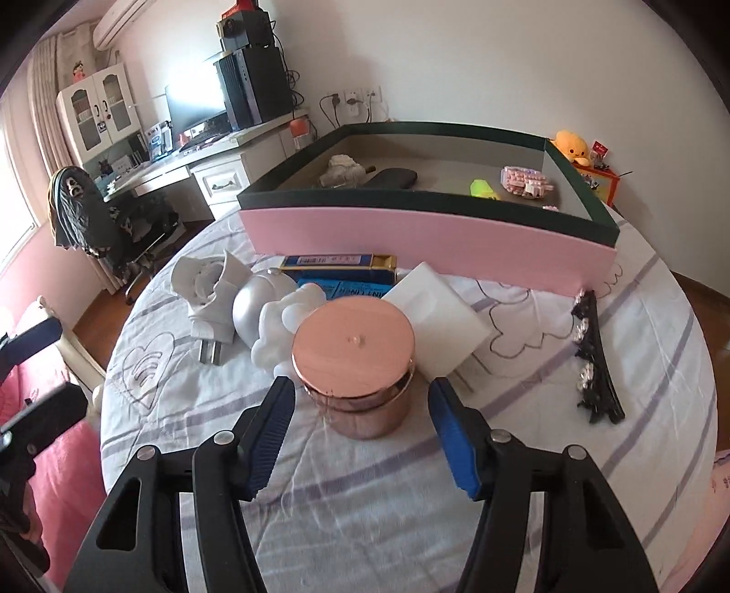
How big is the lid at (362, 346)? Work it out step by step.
Physical size: about 4.4 cm
Edges: (293, 346), (414, 346)
Apparent size = 414 - 293 = 121 px
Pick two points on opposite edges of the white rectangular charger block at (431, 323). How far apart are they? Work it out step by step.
Physical size: about 4.8 cm
Edges: (397, 284), (464, 360)
Apparent size = sqrt((464 - 397)^2 + (360 - 284)^2) = 101 px
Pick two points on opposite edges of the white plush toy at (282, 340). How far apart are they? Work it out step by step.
Physical size: about 4.2 cm
Edges: (272, 373), (299, 287)
Apparent size = sqrt((299 - 272)^2 + (373 - 287)^2) = 90 px
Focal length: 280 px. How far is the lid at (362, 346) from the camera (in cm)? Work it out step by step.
Distance from the camera = focal length * physical size / apparent size = 280 * 4.4 / 121 = 10.2 cm
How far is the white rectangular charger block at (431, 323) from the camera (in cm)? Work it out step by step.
Distance from the camera = focal length * physical size / apparent size = 280 * 4.8 / 101 = 13.3 cm
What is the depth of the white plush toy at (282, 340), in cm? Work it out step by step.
Distance from the camera = focal length * physical size / apparent size = 280 * 4.2 / 90 = 13.1 cm
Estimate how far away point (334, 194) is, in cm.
17.3
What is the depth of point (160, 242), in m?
1.466
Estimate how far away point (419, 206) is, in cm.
15.8
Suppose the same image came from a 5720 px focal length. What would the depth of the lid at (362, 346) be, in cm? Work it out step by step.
Distance from the camera = focal length * physical size / apparent size = 5720 * 4.4 / 121 = 208.0 cm
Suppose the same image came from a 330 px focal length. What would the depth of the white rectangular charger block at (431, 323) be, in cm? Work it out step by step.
Distance from the camera = focal length * physical size / apparent size = 330 * 4.8 / 101 = 15.7 cm
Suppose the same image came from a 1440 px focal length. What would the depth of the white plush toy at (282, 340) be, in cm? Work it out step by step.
Distance from the camera = focal length * physical size / apparent size = 1440 * 4.2 / 90 = 67.2 cm
